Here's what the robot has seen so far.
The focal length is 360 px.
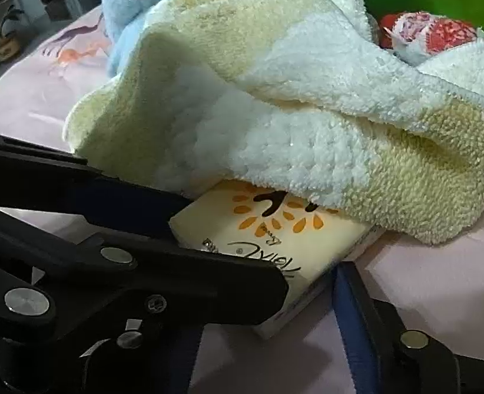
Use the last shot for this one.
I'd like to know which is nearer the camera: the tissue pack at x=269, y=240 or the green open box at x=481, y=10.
the tissue pack

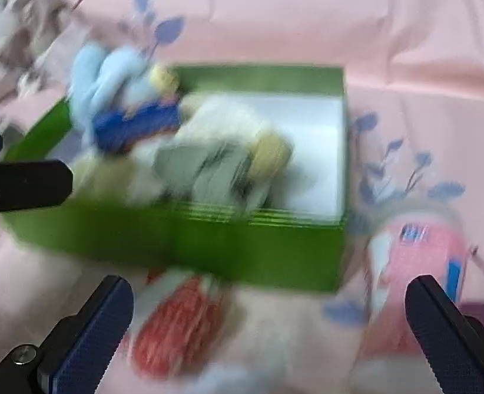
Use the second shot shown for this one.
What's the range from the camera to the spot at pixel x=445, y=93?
41.5 cm

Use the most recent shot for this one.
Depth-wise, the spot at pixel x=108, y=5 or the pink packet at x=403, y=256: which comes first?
the pink packet at x=403, y=256

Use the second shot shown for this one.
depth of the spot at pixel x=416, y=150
31.5 cm

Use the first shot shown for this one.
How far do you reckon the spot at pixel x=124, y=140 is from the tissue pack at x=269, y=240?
8.3 cm

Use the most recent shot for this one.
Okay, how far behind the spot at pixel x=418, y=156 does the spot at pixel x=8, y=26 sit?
11.9 cm

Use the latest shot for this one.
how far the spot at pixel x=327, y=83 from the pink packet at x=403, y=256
20.1 cm

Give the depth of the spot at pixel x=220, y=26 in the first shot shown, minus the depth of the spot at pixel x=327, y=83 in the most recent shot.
-17.0 cm

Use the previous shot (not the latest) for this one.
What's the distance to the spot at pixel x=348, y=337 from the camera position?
9.1 cm

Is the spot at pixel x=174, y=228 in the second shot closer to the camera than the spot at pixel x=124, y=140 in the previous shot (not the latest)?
no

